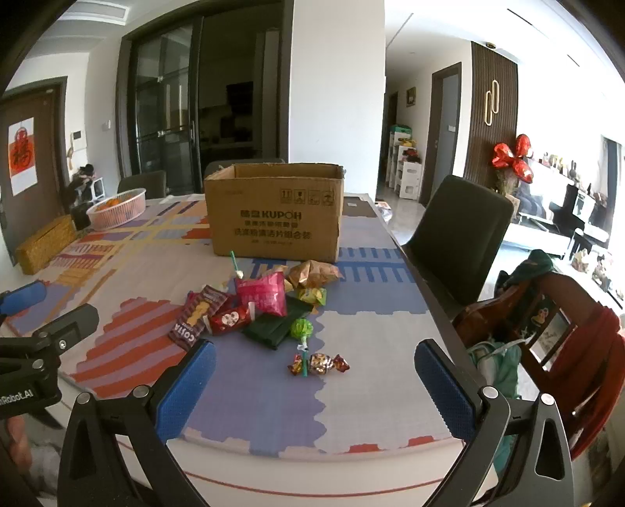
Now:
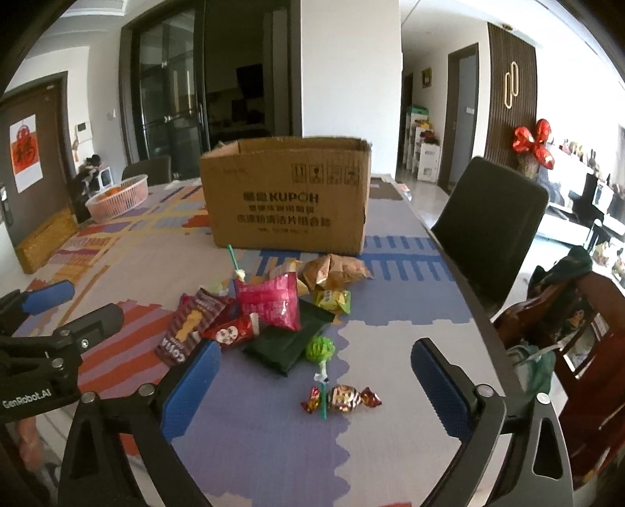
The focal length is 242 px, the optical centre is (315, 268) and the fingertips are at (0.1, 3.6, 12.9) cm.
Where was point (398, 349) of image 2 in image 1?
[365, 332]
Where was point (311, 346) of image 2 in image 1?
[294, 325]
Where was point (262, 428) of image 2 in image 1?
[257, 387]
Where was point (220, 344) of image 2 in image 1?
[224, 328]
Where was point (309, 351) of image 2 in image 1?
[293, 330]
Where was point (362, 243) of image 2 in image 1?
[337, 253]
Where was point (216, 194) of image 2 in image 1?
[216, 211]
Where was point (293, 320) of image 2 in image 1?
[281, 308]
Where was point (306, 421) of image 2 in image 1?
[291, 381]
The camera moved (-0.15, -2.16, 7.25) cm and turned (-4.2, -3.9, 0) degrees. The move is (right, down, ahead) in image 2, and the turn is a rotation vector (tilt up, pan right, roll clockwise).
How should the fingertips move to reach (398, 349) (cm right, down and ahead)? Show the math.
In image 1: (365, 332)
Lens distortion: too large to triangulate
Estimated depth: about 21.7 cm
Right of the camera: about 8.1 cm
Down from the camera: about 7.9 cm
From the fingertips = (right, down, depth) - fingertips = (8.1, 7.9, 21.7) - (0.1, 3.6, 12.9) = (8.0, 4.3, 8.8) cm
If I closed now, would that point be between the fingertips? no
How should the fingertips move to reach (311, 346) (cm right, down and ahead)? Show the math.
In image 1: (294, 325)
Lens distortion: small
With the camera's turn undone = (294, 325) rotated by (4.2, 3.9, 0) degrees = (311, 306)
Disparity in y = 306 - 346 = -40 px
Pixels from centre = 306 - 268 = 38 px
Depth = (focal length * move down - pixels from centre * move ahead) / disparity = (242 * (-2.16) - 38 * 7.25) / (-40) = (-522.72 - 275.5) / (-40) = -798.22 / (-40) = 20.0 cm
Right of the camera: about -0.4 cm
Down from the camera: about 6.7 cm
From the fingertips = (right, down, depth) - fingertips = (-0.4, 6.7, 20.0) - (0.1, 3.6, 12.9) = (-0.5, 3.1, 7.1) cm
If I closed now, would that point be between the fingertips? no
